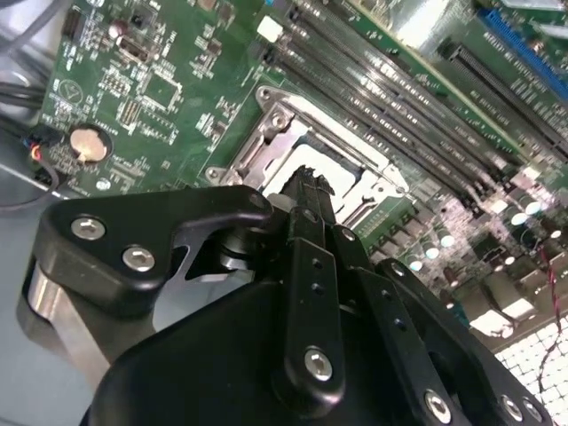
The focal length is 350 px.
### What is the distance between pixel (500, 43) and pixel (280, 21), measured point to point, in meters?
0.102 m

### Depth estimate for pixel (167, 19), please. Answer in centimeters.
16.2 cm

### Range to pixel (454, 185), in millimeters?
197 mm

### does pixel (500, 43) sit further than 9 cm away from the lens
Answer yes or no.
Yes

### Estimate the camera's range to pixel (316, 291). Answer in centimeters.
8.4 cm

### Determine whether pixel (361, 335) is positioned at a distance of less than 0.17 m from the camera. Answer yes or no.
Yes

